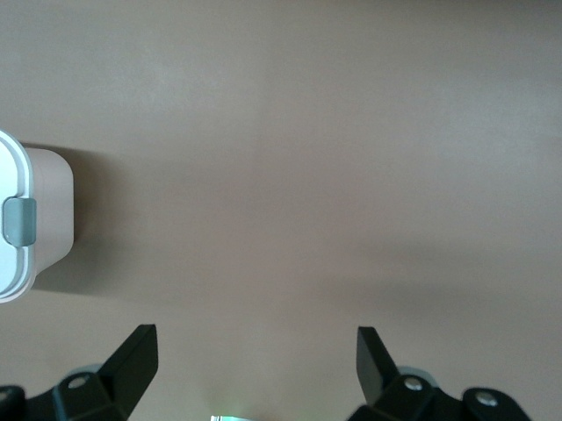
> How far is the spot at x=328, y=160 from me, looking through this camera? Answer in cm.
The camera is 57.0 cm from the spot at x=328, y=160.
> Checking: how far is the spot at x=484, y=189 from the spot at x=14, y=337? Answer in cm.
I'd say 90.6 cm.
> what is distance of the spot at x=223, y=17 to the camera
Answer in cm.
Maybe 53.3 cm.
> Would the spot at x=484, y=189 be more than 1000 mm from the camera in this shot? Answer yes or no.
no
